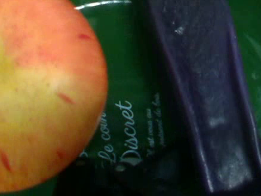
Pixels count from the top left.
[request] Estimate how far the spot at pixel 224,119 lies from the apple located at 24,80 in the physical scene. Reply in plain English.
[reply] About 86 mm apart.
[request] What's the depth to the dark purple eggplant located at 206,96? Reply in plain English.
[reply] I'd say 159 mm.
[request] If you stretched a string from the spot at pixel 258,167 straight to the dark purple eggplant located at 206,96, how long would it be? Reply in plain English.
[reply] Just about 38 mm.
[request] Depth estimate for the apple located at 24,80, please. Reply in plain English.
[reply] Looks like 124 mm.
[request] What's the depth of the spot at pixel 128,35 in this frame? Reply in plain English.
[reply] Roughly 176 mm.
[request] How far away does the spot at pixel 158,27 sit from the point where this was shot? Reply in plain English.
[reply] It's roughly 160 mm from the lens.
[request] Looking at this photo, what's the depth of the spot at pixel 224,119? Reply in plain English.
[reply] The camera is 158 mm from the spot at pixel 224,119.
